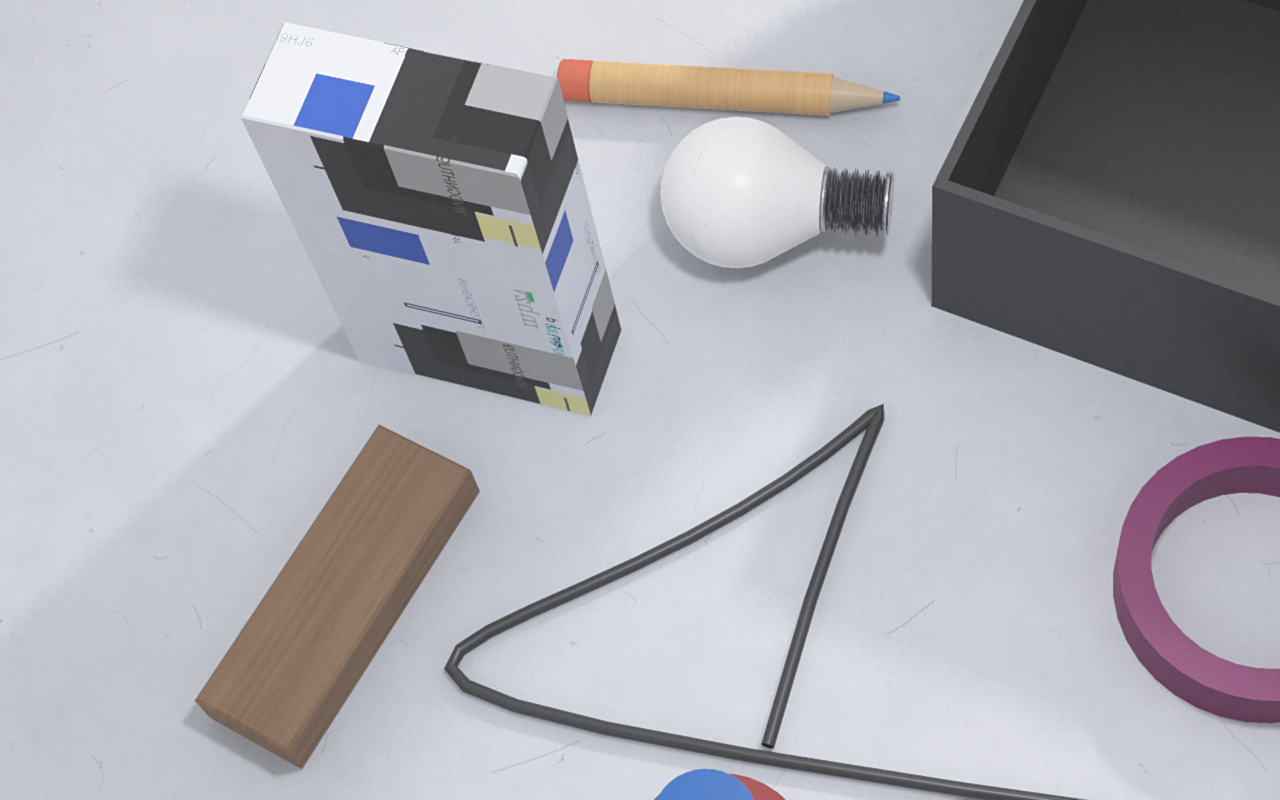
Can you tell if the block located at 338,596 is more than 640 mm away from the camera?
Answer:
yes
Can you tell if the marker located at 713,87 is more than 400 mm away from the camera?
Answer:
yes
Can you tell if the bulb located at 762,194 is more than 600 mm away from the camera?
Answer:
yes
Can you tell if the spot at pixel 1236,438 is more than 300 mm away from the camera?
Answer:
yes
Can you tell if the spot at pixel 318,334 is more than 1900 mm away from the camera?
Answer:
no
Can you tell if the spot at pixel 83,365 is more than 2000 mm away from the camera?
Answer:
no
